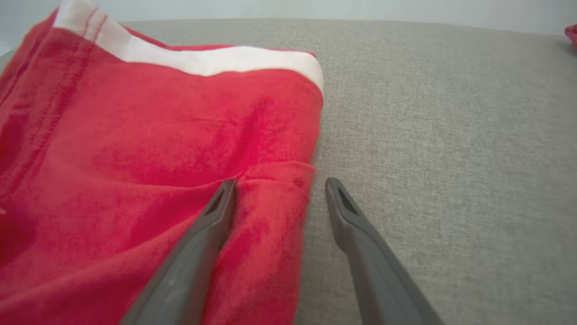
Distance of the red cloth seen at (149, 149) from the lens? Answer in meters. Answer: around 0.10 meters
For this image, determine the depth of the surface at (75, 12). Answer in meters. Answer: around 0.10 meters
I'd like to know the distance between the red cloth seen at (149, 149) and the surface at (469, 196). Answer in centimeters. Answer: around 16 centimeters
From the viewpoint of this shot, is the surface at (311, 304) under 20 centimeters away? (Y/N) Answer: Y
